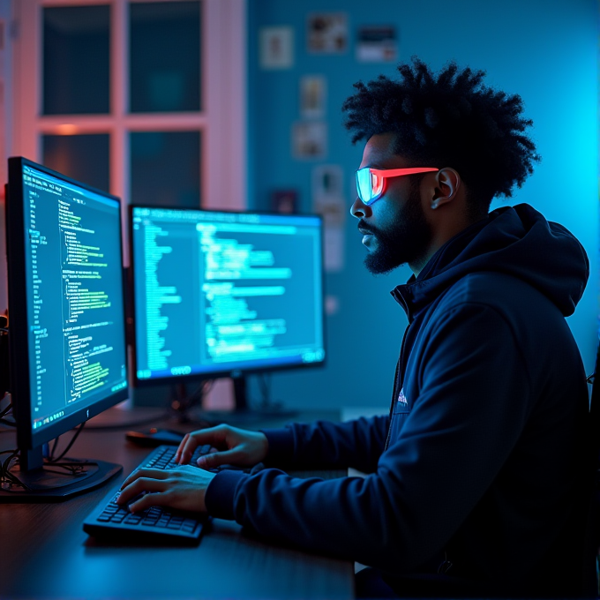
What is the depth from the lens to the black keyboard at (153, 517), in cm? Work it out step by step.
Edge pixels: (85, 518), (207, 518)
Real size parallel to the image plane: about 16.7 cm
Apparent size = 207 - 85 = 122 px
Focal length: about 590 px
Distance from the camera = focal length * real size / apparent size = 590 * 16.7 / 122 = 80.8 cm
